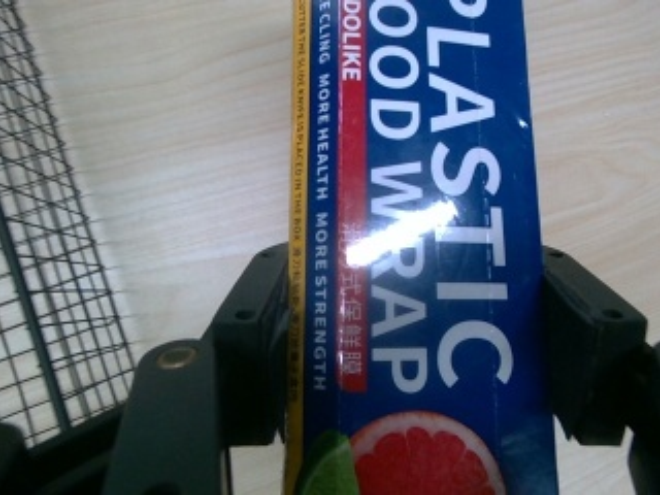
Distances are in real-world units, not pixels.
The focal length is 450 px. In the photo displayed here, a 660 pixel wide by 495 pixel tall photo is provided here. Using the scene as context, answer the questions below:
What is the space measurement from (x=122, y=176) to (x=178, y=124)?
39 mm

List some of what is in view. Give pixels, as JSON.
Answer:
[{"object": "long blue cardboard box", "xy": [421, 207]}]

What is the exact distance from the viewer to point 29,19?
24.1 cm

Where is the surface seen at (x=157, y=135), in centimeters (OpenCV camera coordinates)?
(-8.9, -5.9, 24.0)

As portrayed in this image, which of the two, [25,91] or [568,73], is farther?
[568,73]

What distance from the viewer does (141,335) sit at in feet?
0.759

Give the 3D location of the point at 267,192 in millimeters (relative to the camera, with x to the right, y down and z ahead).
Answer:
(-33, -29, 241)

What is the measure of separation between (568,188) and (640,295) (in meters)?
0.076

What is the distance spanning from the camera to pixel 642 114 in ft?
0.848

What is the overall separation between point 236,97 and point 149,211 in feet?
0.247

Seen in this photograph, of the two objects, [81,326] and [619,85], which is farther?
[619,85]

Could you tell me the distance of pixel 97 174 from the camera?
0.777 ft

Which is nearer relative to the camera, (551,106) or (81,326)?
(81,326)

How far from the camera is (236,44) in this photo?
9.72 inches

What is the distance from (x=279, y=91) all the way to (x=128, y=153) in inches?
3.34

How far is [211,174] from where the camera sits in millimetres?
240

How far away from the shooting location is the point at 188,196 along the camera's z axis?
238mm

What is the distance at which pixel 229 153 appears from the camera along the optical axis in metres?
0.242
